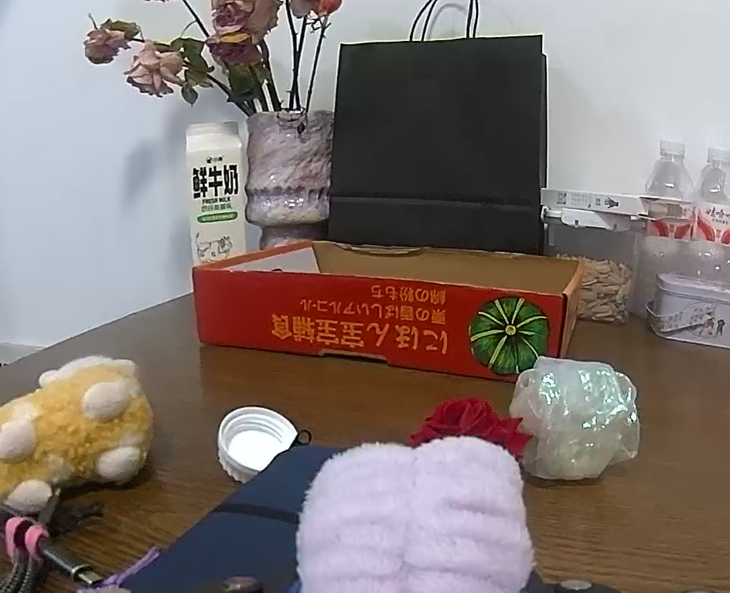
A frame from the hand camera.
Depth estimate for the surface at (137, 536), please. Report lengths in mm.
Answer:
Close to 227 mm.
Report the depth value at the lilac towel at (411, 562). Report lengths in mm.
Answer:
It's 97 mm away.
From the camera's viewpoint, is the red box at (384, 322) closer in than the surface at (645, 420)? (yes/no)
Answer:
no
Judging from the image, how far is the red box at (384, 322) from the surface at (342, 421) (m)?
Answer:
Roughly 0.116 m in a straight line.
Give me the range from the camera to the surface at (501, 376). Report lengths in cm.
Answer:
I'd estimate 41.5 cm.
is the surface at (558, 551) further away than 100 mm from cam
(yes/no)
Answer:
yes
